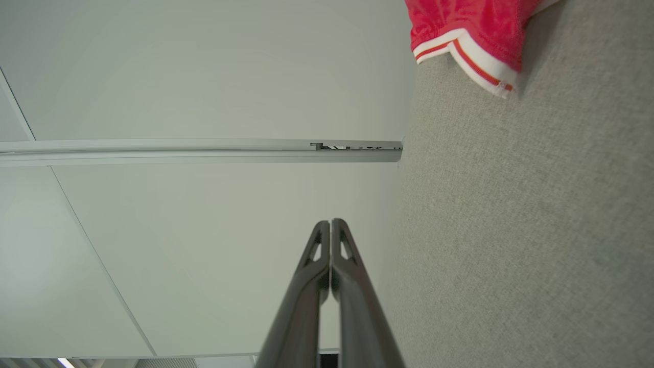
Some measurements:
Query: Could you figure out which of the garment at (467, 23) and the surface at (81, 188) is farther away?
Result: I think the surface at (81, 188).
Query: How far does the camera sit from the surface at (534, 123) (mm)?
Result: Approximately 163 mm.
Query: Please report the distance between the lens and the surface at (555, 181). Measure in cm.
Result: Looks like 14.7 cm.
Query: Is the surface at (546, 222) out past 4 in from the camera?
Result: yep
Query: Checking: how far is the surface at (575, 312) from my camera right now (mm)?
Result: 132 mm or so.
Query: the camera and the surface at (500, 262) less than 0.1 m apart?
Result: nope
